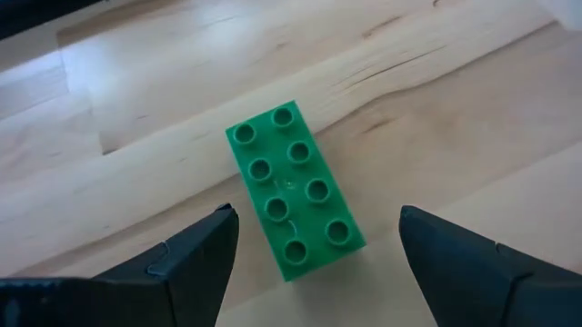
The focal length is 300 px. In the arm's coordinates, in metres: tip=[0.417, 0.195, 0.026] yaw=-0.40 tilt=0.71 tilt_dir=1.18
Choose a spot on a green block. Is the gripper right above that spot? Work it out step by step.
Green block: at (310, 227)
Spot straight below the gripper: (320, 217)
Offset right in the picture ~ -0.003 m
Offset up in the picture ~ -0.005 m
Picture right, in the arm's axes = (cos(yaw), sin(yaw)) = (cos(-0.40), sin(-0.40)) = (0.921, -0.389)
Picture up, in the arm's axes = (-sin(yaw), cos(yaw)) = (0.389, 0.921)
Move = offset right * picture right + offset up * picture up = -0.003 * (0.921, -0.389) + (-0.005) * (0.389, 0.921) = (-0.005, -0.003) m
Goal = tip + move = (0.417, 0.195) + (-0.005, -0.003) = (0.412, 0.192) m
Distance to move = sqrt((-0.005)**2 + (-0.003)**2) = 0.006 m
Lined up (within 0.02 m)? 0.006 < 0.02, so yes
